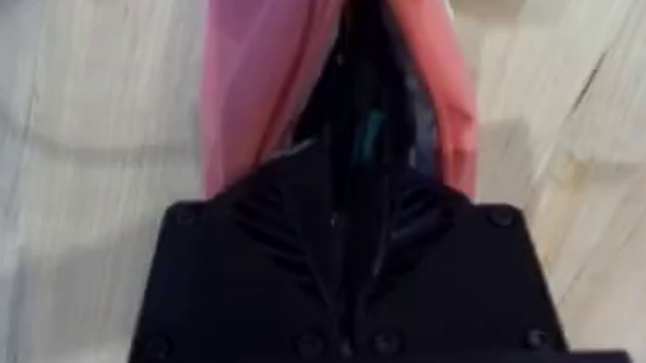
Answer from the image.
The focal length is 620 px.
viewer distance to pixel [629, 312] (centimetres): 34.4
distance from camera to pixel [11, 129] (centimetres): 27.1
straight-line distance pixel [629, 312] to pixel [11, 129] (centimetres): 32.7
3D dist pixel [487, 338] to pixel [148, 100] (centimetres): 19.1
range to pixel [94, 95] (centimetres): 26.5
